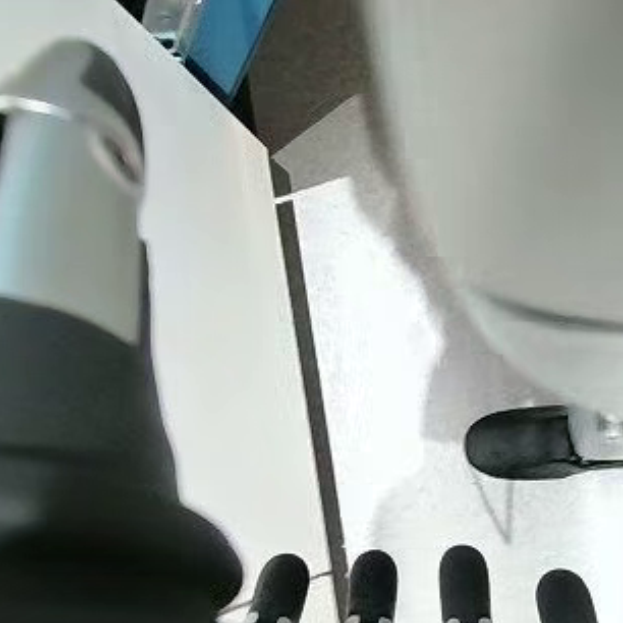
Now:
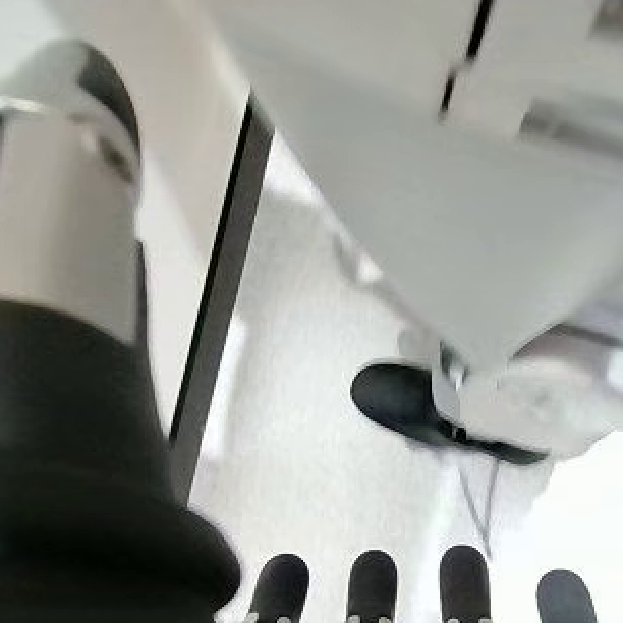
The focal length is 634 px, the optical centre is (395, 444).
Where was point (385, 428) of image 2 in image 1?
[505, 474]
